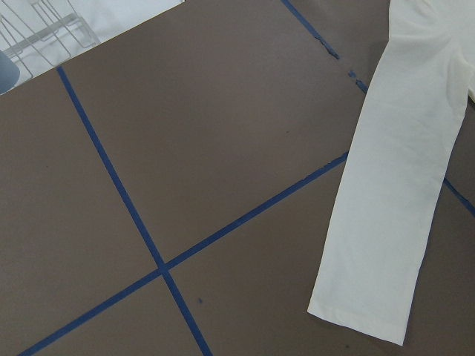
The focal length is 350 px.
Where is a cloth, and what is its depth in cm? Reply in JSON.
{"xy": [411, 118], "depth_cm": 52.3}
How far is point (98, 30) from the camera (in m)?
0.752
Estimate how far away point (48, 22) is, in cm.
74.3
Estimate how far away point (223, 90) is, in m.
0.559
